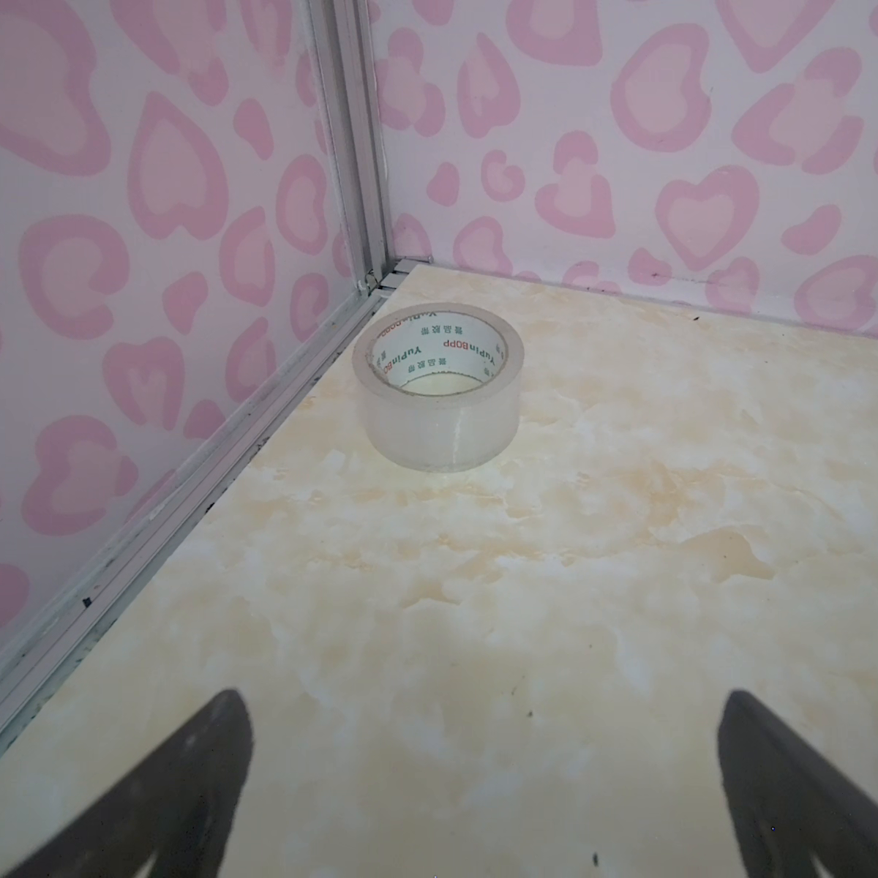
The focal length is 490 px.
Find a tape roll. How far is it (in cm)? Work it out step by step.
Pixel: (440, 358)
Edges: (437, 304), (437, 470)
Size in pixels = 470 - 304 = 166 px
Real size ≈ 10.4 cm
Distance = focal length · real size / size in pixels = 490 · 10.4 / 166 = 30.7 cm
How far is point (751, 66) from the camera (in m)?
0.328
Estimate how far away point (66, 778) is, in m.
0.182
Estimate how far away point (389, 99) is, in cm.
41.3
